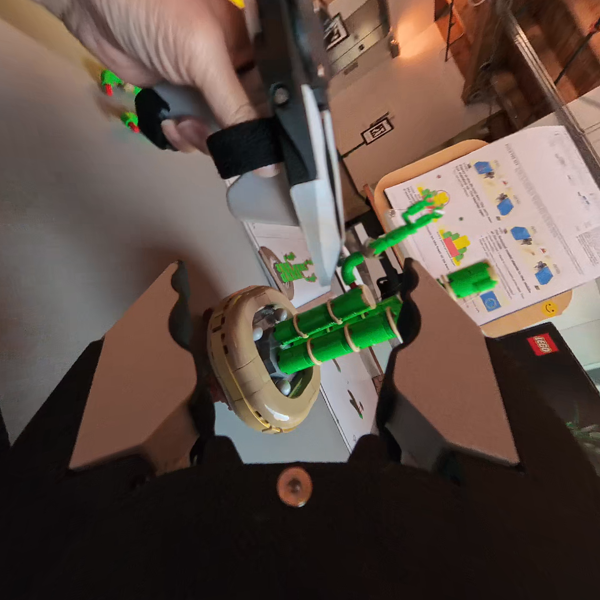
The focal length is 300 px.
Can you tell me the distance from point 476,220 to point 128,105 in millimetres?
530

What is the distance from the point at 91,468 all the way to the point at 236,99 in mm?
147

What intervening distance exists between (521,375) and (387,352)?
0.62 meters

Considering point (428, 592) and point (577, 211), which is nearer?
point (428, 592)

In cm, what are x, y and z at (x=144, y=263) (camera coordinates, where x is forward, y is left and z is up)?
(20.0, 10.6, 2.6)

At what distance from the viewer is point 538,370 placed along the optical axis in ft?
1.29

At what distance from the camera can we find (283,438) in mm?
255

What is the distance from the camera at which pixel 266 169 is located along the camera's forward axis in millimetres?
145

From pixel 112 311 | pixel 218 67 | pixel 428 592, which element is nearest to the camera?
pixel 428 592

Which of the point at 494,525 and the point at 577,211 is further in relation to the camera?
the point at 577,211

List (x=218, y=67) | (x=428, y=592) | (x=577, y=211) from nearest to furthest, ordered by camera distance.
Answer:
(x=428, y=592), (x=218, y=67), (x=577, y=211)

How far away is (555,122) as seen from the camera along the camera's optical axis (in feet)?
11.68

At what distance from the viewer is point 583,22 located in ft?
9.43

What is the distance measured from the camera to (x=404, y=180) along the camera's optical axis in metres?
0.53

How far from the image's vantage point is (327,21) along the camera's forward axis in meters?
1.90

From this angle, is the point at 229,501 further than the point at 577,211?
No

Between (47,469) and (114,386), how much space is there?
19 millimetres

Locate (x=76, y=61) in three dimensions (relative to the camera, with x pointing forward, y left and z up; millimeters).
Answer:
(214, 171, 184)

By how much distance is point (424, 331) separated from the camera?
0.09 meters

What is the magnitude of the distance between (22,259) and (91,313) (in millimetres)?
39

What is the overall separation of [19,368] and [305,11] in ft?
0.65

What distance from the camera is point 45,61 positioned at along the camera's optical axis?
19.0 centimetres

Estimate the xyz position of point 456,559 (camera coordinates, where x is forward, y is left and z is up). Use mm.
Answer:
(45, -22, -37)
